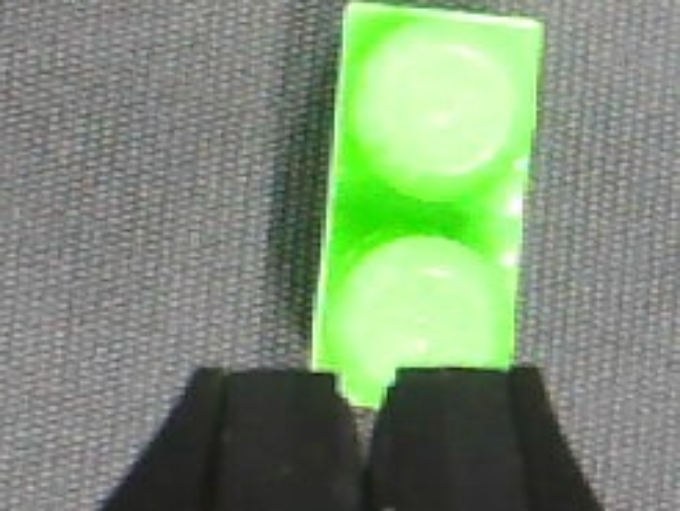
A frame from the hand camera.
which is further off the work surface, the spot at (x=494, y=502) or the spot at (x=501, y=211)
the spot at (x=494, y=502)
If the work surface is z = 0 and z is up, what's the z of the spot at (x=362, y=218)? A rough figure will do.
34 millimetres
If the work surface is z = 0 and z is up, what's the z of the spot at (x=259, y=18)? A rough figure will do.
0 millimetres
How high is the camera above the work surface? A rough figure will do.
242 millimetres
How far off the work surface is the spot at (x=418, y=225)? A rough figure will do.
34 millimetres
